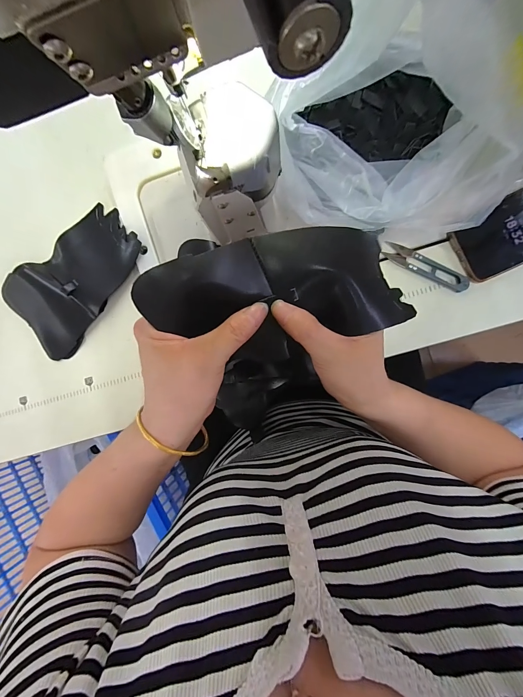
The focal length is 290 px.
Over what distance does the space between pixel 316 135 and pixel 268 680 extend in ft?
1.23

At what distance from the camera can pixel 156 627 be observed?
168 millimetres

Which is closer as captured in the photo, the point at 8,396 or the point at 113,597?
the point at 113,597

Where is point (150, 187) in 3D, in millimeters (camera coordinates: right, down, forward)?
(-140, -203, 368)

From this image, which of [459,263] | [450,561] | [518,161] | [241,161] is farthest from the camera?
[459,263]

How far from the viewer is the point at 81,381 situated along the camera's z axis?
39.8 centimetres

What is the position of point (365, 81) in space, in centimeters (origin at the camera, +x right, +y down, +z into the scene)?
(9.6, -24.6, 26.9)

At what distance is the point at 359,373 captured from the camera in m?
0.22

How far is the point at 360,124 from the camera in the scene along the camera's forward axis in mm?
317

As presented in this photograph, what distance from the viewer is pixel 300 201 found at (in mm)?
287

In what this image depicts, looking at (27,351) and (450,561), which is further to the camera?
(27,351)

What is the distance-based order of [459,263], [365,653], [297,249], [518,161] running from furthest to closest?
[459,263], [518,161], [297,249], [365,653]

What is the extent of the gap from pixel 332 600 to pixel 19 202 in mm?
570

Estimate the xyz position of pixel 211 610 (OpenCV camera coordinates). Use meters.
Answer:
(-0.029, 0.149, 0.166)

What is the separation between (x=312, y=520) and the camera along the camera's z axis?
0.19 m

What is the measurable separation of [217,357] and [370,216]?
219mm

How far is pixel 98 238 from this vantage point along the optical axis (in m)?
0.39

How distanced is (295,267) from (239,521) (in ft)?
0.60

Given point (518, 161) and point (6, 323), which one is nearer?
point (518, 161)

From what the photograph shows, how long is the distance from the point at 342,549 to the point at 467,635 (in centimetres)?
6.4

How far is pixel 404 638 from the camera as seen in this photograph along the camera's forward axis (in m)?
0.14

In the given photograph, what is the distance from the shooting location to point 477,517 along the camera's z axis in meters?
0.18

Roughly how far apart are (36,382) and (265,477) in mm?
358
